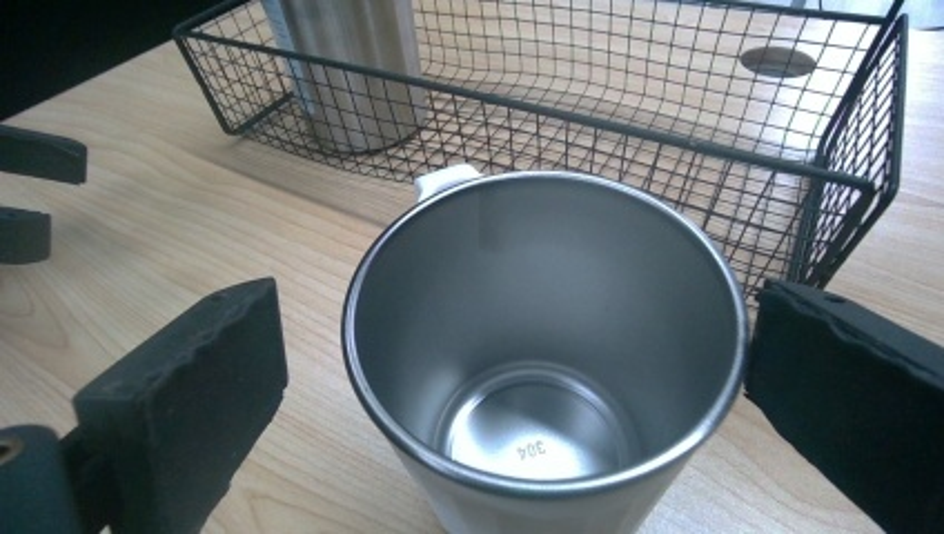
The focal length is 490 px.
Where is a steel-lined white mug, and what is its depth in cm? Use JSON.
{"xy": [544, 357], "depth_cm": 18.9}
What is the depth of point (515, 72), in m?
0.385
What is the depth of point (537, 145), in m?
0.307
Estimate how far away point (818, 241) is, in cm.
17.9
